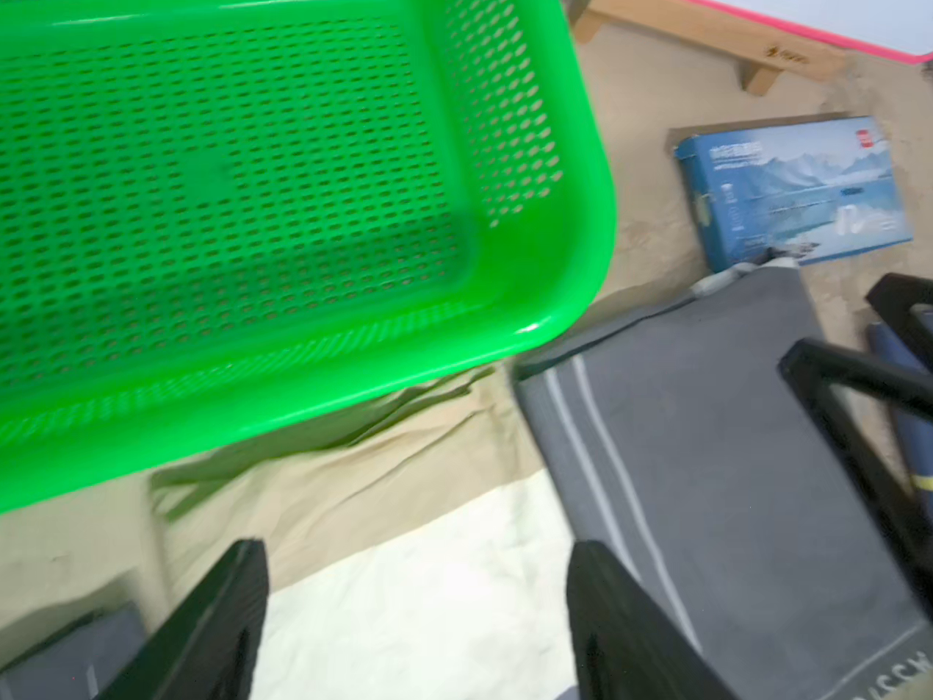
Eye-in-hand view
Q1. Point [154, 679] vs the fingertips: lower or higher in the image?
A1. Lower.

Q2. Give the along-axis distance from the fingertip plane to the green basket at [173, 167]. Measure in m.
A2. 0.208 metres.

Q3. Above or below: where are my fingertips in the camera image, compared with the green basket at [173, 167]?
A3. Below.

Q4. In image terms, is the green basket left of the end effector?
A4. Yes.

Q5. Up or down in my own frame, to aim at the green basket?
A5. Up.

